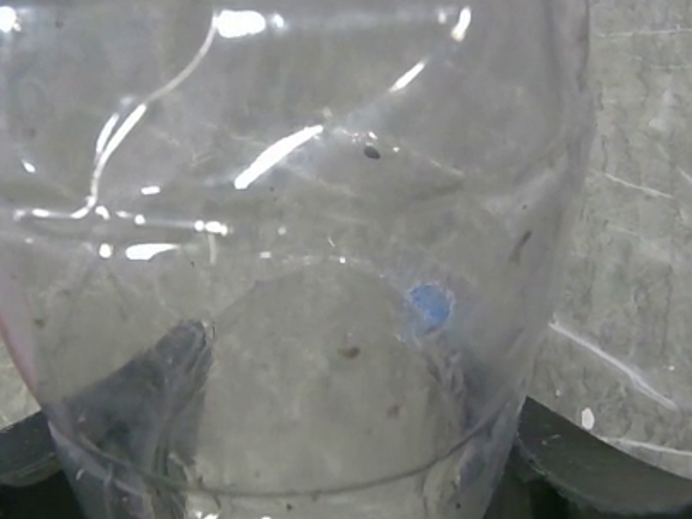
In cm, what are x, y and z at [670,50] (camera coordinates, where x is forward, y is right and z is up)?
(32.7, 15.9, 10.2)

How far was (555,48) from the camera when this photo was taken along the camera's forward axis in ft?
1.129

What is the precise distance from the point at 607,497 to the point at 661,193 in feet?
0.869

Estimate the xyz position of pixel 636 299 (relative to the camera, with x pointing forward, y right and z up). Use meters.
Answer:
(0.279, 0.121, -0.017)

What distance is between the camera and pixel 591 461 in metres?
0.080

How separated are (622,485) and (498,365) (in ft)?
0.721

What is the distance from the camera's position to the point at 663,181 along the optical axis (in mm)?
298

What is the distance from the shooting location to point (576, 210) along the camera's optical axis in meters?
0.307

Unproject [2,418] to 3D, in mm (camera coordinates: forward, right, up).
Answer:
(379, -195, -90)

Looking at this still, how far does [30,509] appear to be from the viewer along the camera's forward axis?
6.9 cm

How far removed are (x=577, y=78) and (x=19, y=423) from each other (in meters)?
0.313

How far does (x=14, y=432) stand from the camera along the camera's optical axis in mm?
90

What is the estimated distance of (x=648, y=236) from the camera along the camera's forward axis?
0.950ft

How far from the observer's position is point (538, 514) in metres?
0.069

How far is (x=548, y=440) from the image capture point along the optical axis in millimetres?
87
